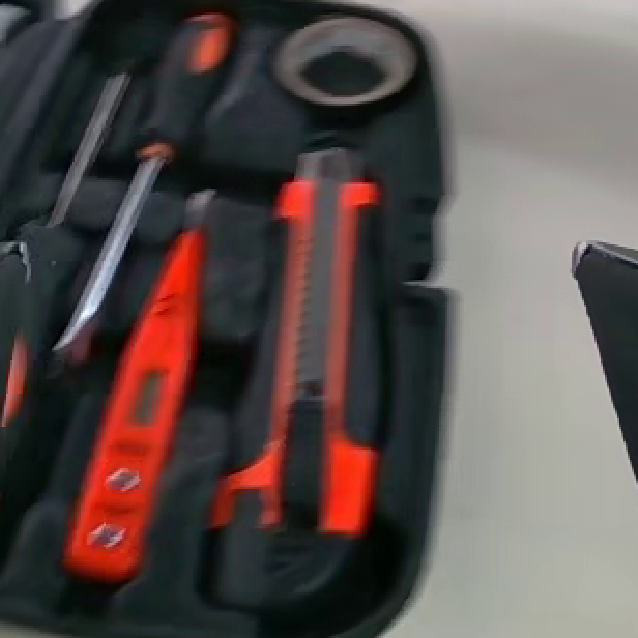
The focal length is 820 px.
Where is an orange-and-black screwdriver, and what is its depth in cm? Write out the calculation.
Pixel: (309, 413)
Opposite edges: (256, 370), (379, 396)
Size in the image = √((379 - 256)² + (396 - 370)²) = 126 px
True size ≈ 3.4 cm
Distance from the camera = focal length × true size / size in the image = 820 × 3.4 / 126 = 22.1 cm
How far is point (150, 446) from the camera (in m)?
0.21
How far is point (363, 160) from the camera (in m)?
0.28
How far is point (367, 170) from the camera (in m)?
0.28
